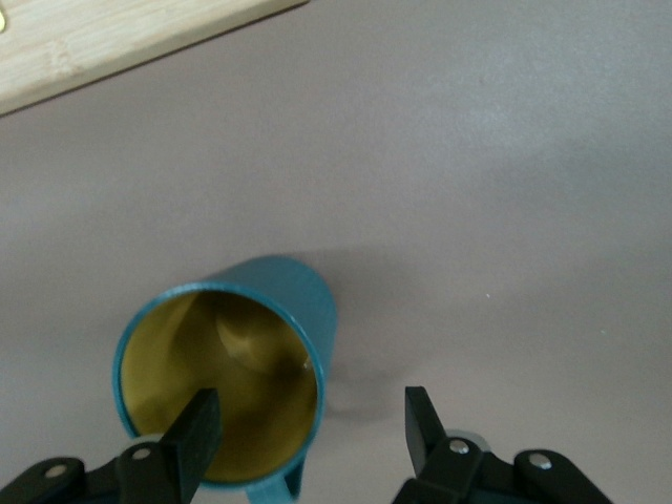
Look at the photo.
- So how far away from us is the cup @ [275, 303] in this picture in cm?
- Roughly 14.0 centimeters
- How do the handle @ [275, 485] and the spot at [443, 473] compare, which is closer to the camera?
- The spot at [443, 473]
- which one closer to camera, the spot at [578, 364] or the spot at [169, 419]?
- The spot at [169, 419]
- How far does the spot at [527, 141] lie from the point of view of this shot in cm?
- Roughly 22.0 centimeters
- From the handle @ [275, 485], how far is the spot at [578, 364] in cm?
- Roughly 18.1 centimeters
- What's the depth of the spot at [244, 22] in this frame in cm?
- Roughly 21.8 centimeters
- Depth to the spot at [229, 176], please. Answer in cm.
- Roughly 23.4 centimeters
